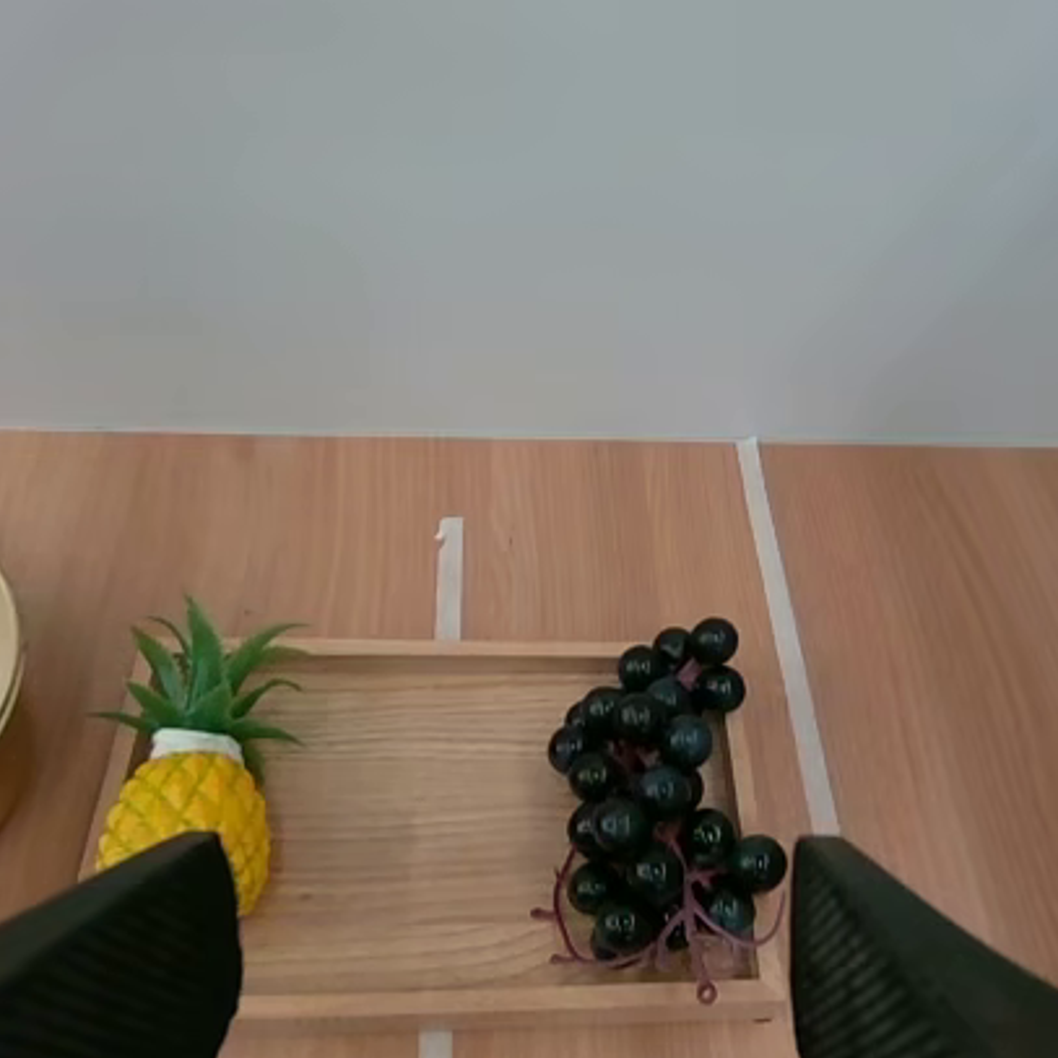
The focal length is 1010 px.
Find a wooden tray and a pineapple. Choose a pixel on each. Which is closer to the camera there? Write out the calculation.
Wooden tray: pixel (419, 807), depth ≈ 41.4 cm
Pineapple: pixel (198, 775), depth ≈ 35.6 cm
Depths: 35.6 < 41.4
Closer: pineapple
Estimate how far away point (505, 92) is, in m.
0.394
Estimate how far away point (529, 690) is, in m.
0.450
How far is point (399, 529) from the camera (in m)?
0.509
